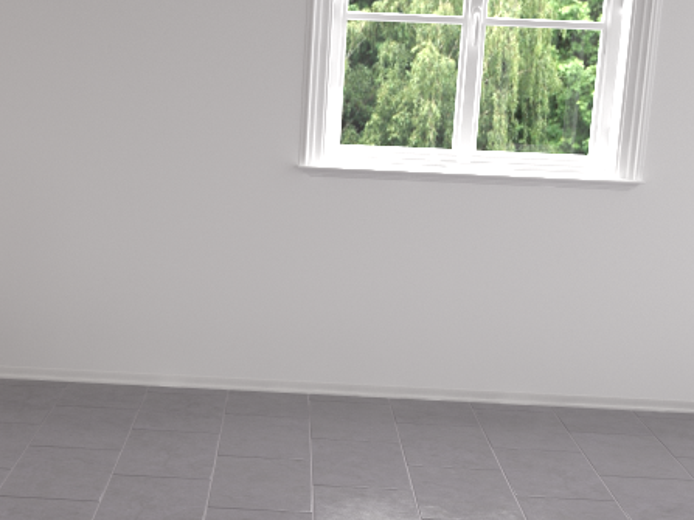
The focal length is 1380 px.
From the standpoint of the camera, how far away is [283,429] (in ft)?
15.4

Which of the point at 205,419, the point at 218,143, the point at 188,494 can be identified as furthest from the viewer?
the point at 218,143

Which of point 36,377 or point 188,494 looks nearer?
point 188,494

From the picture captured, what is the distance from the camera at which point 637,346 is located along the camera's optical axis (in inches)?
206

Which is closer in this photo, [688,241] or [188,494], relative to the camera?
[188,494]

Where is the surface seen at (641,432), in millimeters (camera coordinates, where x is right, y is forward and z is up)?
(1044, 4956, -615)

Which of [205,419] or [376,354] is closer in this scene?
[205,419]

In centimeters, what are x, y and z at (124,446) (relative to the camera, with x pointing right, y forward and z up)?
(-72, 438, -60)

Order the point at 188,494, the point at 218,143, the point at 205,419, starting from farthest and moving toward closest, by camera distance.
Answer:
the point at 218,143 → the point at 205,419 → the point at 188,494

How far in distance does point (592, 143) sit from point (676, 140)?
0.32 metres

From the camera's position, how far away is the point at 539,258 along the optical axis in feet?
17.0

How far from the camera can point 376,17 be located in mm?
5201

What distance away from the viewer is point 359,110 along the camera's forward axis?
17.3 ft

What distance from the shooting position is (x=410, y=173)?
16.6 feet

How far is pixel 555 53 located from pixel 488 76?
257 mm

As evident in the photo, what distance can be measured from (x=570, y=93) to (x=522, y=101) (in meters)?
0.18

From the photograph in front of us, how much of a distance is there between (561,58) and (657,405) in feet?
4.42

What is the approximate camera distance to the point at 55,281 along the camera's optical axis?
16.8 ft

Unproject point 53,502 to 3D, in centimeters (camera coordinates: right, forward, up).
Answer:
(-83, 380, -68)

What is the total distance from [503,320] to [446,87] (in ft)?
2.94

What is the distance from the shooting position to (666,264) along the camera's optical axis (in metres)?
5.19

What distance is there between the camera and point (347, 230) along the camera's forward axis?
5.12 m

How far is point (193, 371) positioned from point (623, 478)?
5.51 feet
